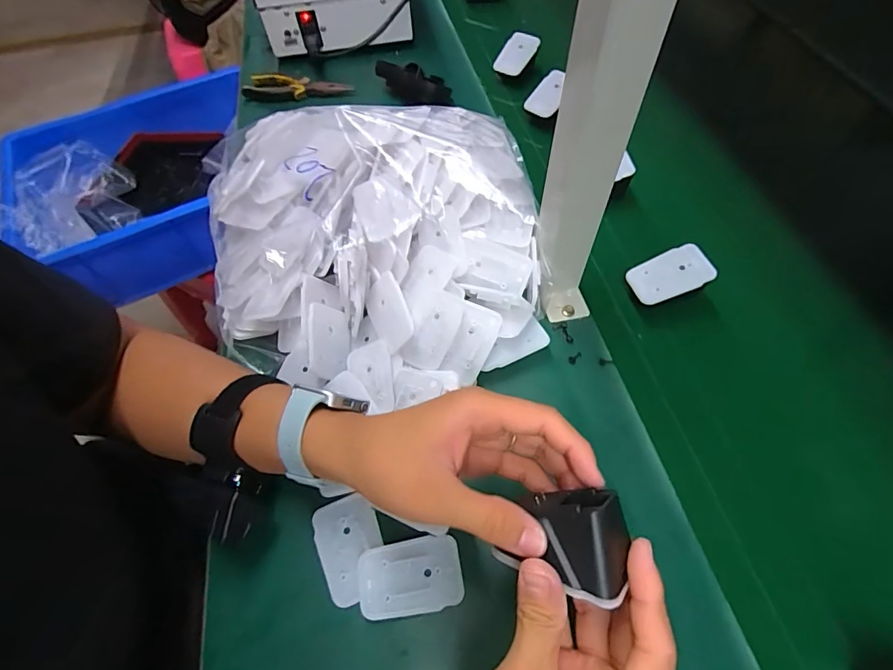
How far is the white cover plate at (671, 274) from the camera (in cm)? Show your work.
Endpoints: (633, 294), (707, 257)
True size: about 7.6 cm
Size in pixels = sqrt((707 - 633)^2 + (294 - 257)^2) = 83 px
Focal length: about 450 px
Distance = focal length * true size / size in pixels = 450 * 7.6 / 83 = 41.2 cm
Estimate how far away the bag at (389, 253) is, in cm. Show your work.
Endpoints: (215, 264), (540, 264)
True size: about 31.0 cm
Size in pixels = 540 - 215 = 325 px
Distance = focal length * true size / size in pixels = 450 * 31.0 / 325 = 42.9 cm
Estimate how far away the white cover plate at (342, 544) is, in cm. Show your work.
Endpoints: (328, 504), (357, 603)
True size: about 7.4 cm
Size in pixels = sqrt((357 - 328)^2 + (603 - 504)^2) = 103 px
Distance = focal length * true size / size in pixels = 450 * 7.4 / 103 = 32.3 cm
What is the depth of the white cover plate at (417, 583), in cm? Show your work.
Endpoints: (358, 586), (461, 568)
True size: about 7.2 cm
Size in pixels = sqrt((461 - 358)^2 + (586 - 568)^2) = 105 px
Distance = focal length * true size / size in pixels = 450 * 7.2 / 105 = 30.9 cm
